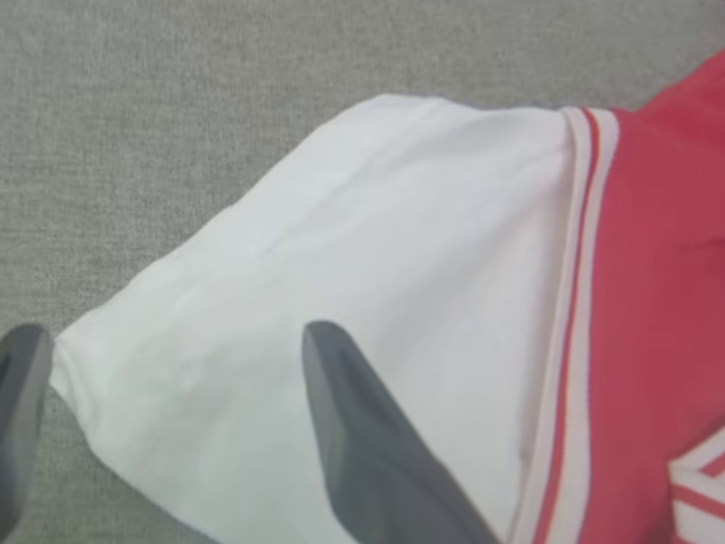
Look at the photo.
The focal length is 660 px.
> pixel [219, 50] further from lens than pixel [347, 418]
Yes.
> pixel [324, 353] further from lens than pixel [562, 117]
No.
> What's the depth to pixel [651, 416]?
Approximately 17.8 cm.
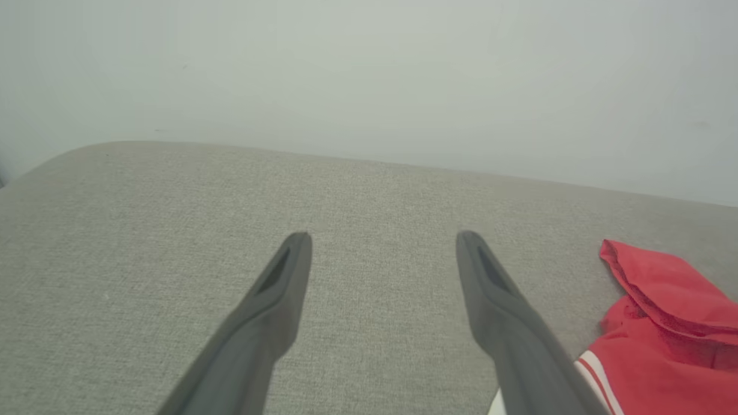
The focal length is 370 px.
> pixel [576, 244] further from lens than pixel [477, 258]
Yes.
> What's the depth to pixel [572, 387]?
Approximately 5.7 cm.
